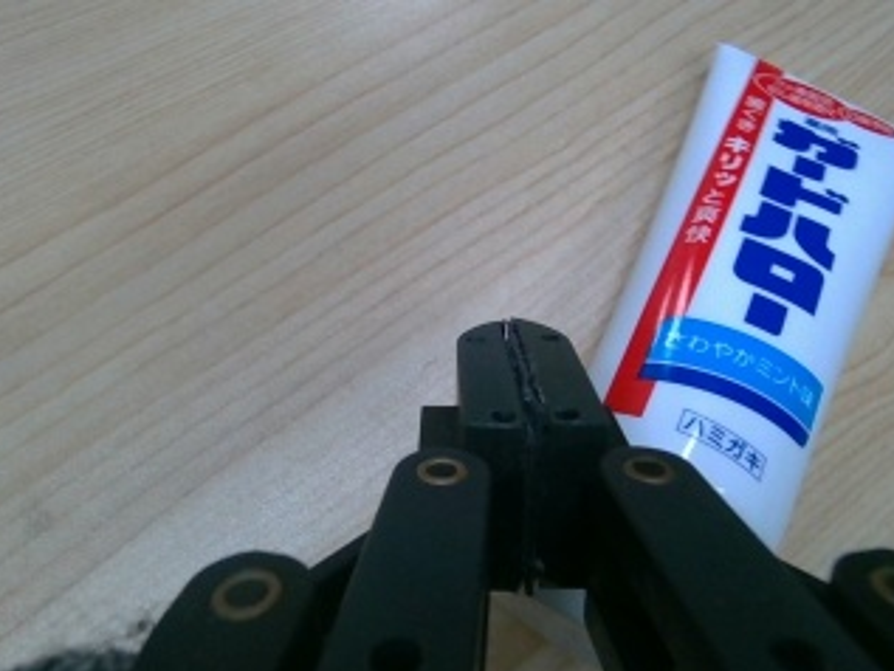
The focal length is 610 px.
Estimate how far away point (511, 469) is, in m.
0.079
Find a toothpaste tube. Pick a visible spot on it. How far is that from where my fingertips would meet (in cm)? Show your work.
Where the fingertips would meet: at (495, 379), depth ≈ 11.4 cm
Toothpaste tube: at (748, 266), depth ≈ 12.7 cm
Ahead = object depth - fingertip depth = 12.7 - 11.4 = 1.3 cm
Right of the fingertips ≈ 5.4 cm
Down from the fingertips ≈ -2.3 cm
Distance = √(ahead² + right² + down²) = √(1.3² + 5.4² + (-2.3)²) = 6.0 cm
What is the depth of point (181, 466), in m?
0.128
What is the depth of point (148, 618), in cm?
11.7
